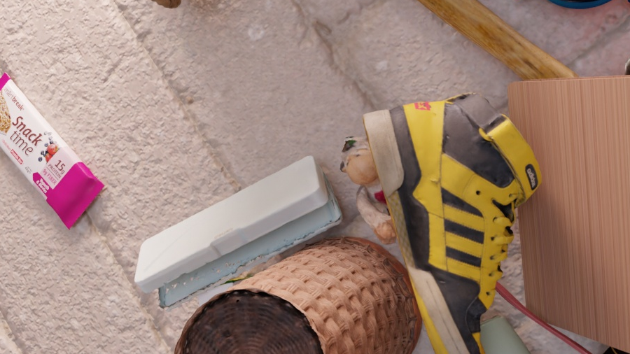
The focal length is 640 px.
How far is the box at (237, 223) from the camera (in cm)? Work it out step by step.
Edge pixels: (135, 283), (329, 186)
Physical span ≈ 20.8 cm
Span in the image = √((329 - 135)² + (283 - 186)²) = 217 px
Distance from the camera = focal length · physical span / span in the image = 640 · 20.8 / 217 = 61.3 cm
